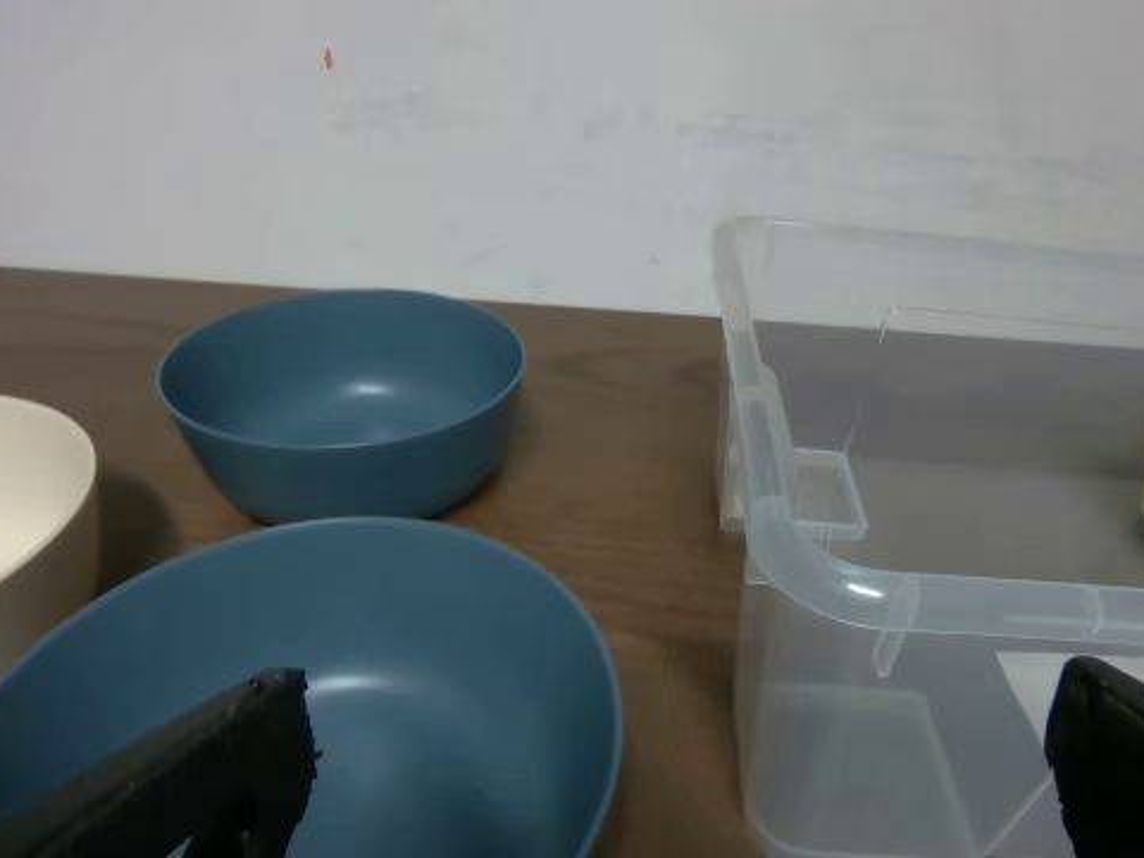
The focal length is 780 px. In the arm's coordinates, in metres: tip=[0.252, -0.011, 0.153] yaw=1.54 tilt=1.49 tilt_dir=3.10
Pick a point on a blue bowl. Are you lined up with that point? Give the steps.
Blue bowl: pixel (439, 639)
Where the gripper would land, going straight down: below the picture
Offset right in the picture ≈ -0.066 m
Offset up in the picture ≈ 0.141 m
Picture right, in the arm's axes = (cos(yaw), sin(yaw)) = (cos(1.54), sin(1.54)) = (0.031, 1.000)
Picture up, in the arm's axes = (-sin(yaw), cos(yaw)) = (-1.000, 0.031)
Move = offset right · picture right + offset up · picture up = -0.066 · (0.031, 1.000) + 0.141 · (-1.000, 0.031) = (-0.143, -0.062) m
Target = tip + move = (0.252, -0.011) + (-0.143, -0.062) = (0.109, -0.073) m
Distance to move = √((-0.143)² + (-0.062)²) = 0.156 m
Lined up (within 0.02 m)? 0.156 ≥ 0.02, so no
